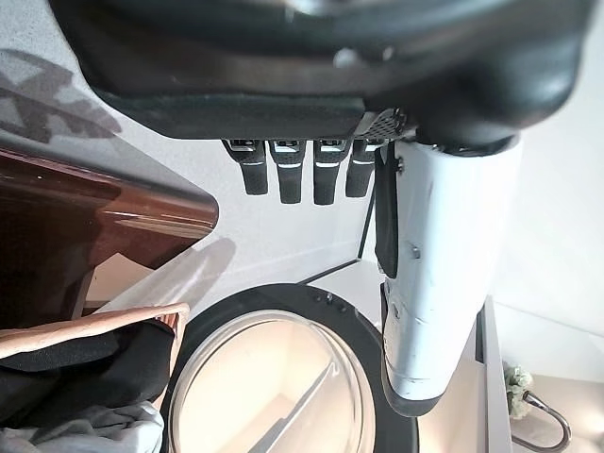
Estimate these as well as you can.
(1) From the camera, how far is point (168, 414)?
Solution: 0.386 meters.
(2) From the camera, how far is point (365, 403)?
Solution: 0.406 meters.
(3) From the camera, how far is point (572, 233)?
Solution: 1.087 meters.
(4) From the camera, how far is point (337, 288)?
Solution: 1.307 meters.
